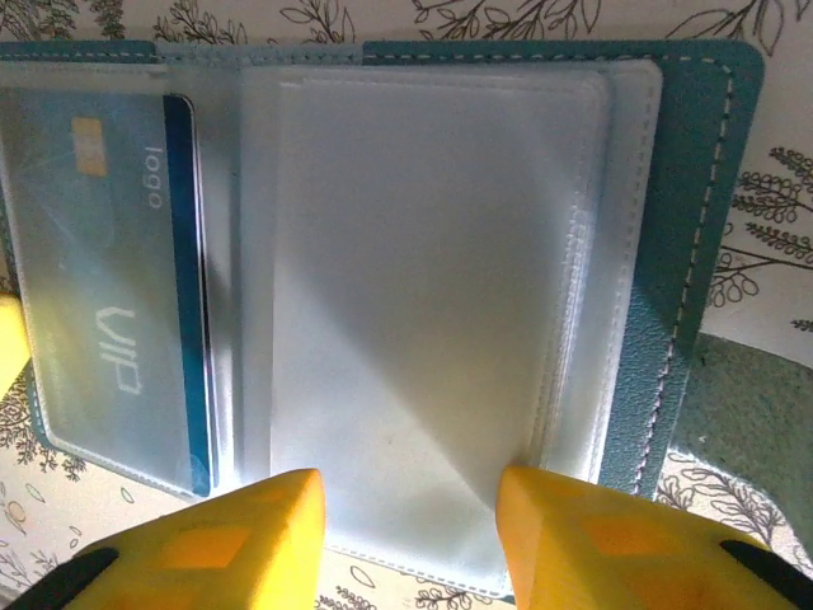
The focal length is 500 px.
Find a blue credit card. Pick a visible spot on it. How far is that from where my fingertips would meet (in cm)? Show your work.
Where the fingertips would meet: at (416, 493), depth ~ 9.3 cm
Blue credit card: at (99, 172), depth ~ 9.9 cm
Forward = object depth - fingertip depth = 9.9 - 9.3 = 0.6 cm
Right of the fingertips ~ -6.4 cm
Down from the fingertips ~ -6.2 cm
Distance = sqrt(forward**2 + right**2 + down**2) = sqrt(0.6**2 + (-6.4)**2 + (-6.2)**2) = 8.9 cm
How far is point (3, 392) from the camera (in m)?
0.12
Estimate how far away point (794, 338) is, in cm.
7.6
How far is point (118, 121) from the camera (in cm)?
9.5
